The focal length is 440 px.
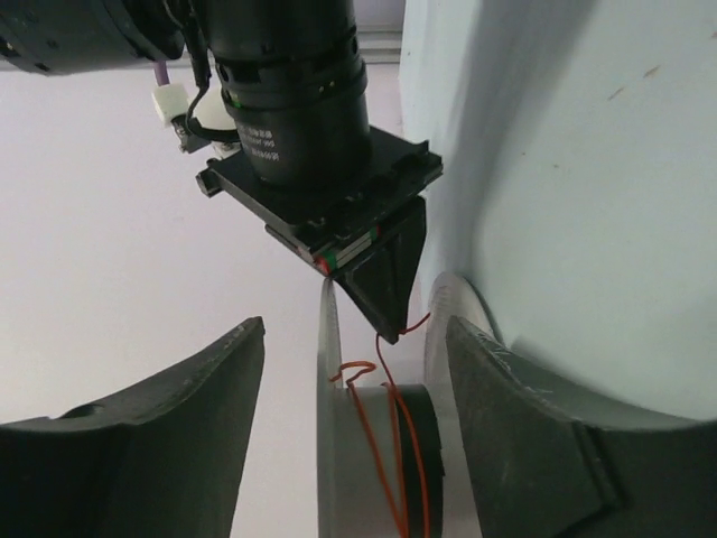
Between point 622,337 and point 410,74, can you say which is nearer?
point 622,337

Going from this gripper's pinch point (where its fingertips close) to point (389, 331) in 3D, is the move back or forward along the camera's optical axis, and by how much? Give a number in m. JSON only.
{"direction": "forward", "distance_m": 0.088}

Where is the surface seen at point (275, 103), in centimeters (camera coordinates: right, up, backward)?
(-3.1, 6.1, -15.7)

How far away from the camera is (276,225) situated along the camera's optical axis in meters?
0.182

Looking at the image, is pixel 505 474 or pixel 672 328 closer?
pixel 672 328

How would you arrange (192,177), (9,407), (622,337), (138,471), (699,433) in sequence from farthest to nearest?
1. (192,177)
2. (9,407)
3. (622,337)
4. (138,471)
5. (699,433)

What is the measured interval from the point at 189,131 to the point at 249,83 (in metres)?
0.099

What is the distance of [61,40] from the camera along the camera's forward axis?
14.3 cm

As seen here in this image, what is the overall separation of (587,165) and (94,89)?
1.868ft

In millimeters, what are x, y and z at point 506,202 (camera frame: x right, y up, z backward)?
(48, 23, -146)

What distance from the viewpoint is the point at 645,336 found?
7.7 cm

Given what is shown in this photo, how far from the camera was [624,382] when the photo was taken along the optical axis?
0.084 metres

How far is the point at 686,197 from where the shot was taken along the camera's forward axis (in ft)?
0.220

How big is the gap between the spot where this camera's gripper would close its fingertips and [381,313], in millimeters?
74

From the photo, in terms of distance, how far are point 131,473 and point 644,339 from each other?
87mm

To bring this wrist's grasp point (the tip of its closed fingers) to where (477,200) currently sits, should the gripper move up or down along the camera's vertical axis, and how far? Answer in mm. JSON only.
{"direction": "up", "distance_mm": 47}

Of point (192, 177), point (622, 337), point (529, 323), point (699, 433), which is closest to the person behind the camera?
point (699, 433)

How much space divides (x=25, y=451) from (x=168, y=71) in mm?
561

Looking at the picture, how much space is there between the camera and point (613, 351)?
87 millimetres

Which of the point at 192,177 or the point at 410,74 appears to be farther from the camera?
the point at 192,177

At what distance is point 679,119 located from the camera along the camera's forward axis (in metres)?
0.068

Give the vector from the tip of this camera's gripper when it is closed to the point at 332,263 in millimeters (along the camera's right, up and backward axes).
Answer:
(-10, 21, -29)

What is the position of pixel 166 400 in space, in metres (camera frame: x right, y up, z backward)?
(-0.035, -0.023, -0.079)

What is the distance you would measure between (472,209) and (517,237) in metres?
0.052

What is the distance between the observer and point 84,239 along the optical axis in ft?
1.318

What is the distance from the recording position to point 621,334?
8.5 centimetres

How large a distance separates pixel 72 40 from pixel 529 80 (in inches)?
5.76
